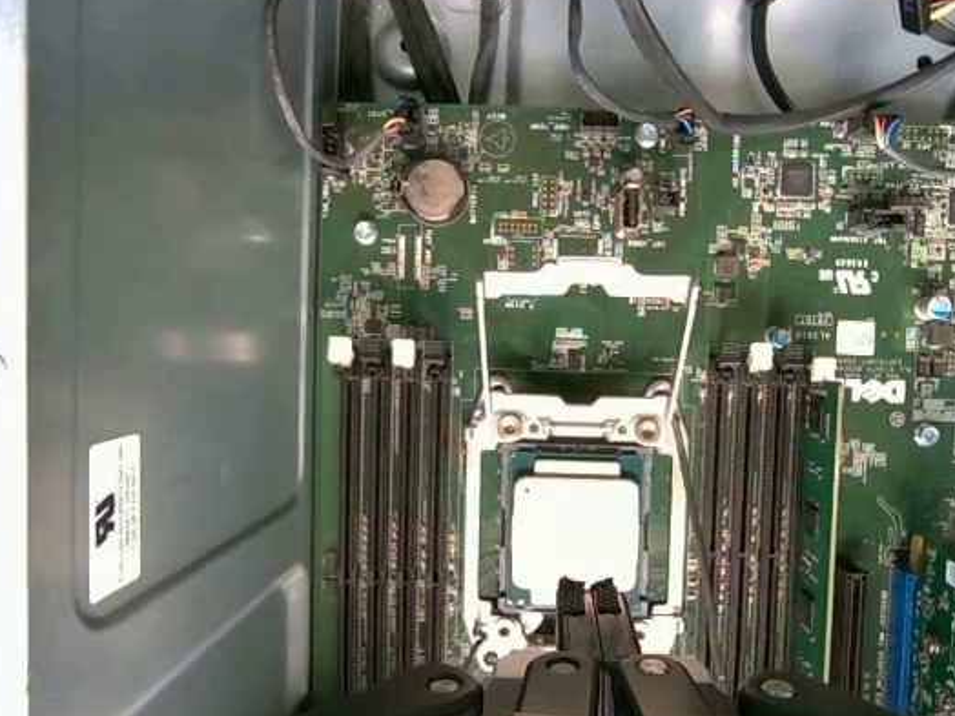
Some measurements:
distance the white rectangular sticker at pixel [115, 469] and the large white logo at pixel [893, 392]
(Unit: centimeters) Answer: 23.5 centimeters
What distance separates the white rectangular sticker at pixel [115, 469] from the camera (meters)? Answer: 0.142 meters
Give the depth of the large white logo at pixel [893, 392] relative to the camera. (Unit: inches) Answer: 10.0 inches
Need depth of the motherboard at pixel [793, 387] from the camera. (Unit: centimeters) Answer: 24.6 centimeters
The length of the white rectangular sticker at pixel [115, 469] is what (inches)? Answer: 1.2 inches
